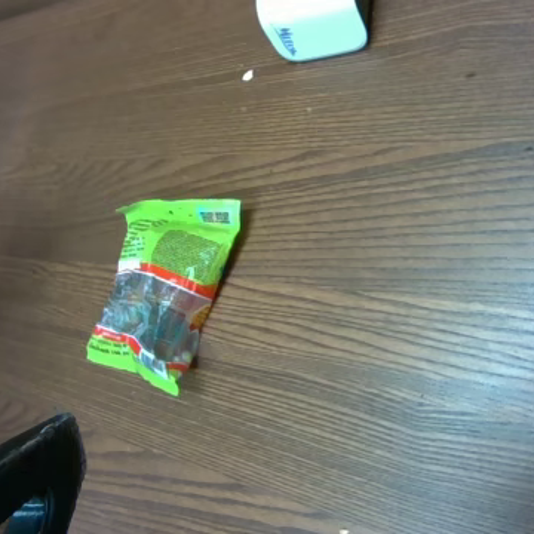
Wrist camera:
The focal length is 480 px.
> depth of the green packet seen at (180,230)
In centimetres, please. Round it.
Estimated at 43 centimetres.
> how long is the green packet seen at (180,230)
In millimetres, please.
About 167 millimetres.
